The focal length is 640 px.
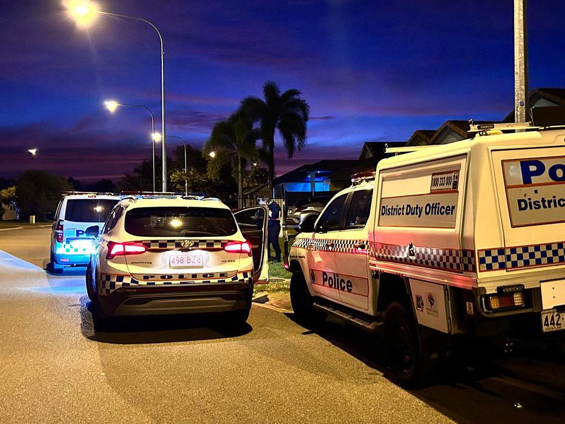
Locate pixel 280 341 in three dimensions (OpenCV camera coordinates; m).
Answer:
(-0.02, 1.57, 7.75)

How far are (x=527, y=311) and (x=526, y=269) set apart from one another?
0.34 m

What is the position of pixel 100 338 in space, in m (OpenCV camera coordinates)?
(-2.26, 1.56, 7.95)

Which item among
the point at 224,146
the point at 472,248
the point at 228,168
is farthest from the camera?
the point at 228,168

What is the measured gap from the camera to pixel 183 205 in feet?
26.8

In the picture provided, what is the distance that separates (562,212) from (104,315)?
527 cm

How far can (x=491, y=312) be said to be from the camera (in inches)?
189

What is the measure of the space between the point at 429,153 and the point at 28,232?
1521 inches

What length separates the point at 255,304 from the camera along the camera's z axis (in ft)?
35.4

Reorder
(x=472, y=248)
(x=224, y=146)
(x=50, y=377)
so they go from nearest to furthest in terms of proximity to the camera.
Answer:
(x=472, y=248)
(x=50, y=377)
(x=224, y=146)

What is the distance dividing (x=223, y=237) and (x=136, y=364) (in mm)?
2087

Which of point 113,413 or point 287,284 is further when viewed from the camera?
point 287,284

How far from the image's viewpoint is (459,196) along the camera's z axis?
16.5ft

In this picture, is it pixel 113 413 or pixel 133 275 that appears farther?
pixel 133 275

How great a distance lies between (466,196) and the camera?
16.1 feet

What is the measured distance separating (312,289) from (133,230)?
245 centimetres

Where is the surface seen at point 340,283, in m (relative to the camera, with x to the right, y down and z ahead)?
(0.69, 0.83, 7.44)

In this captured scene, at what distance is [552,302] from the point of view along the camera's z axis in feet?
16.2

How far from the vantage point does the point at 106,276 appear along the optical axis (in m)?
7.67

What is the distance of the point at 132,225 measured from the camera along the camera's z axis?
7911mm

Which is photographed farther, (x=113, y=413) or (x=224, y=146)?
(x=224, y=146)

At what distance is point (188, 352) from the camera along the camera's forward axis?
7166mm

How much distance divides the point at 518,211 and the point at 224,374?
3160mm
